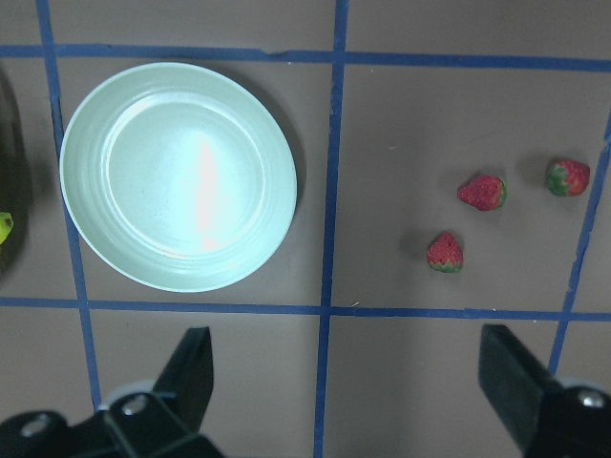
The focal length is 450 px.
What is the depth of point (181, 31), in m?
0.359
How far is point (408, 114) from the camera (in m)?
0.379
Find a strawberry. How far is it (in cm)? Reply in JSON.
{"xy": [444, 255], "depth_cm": 39.4}
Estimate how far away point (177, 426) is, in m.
0.089
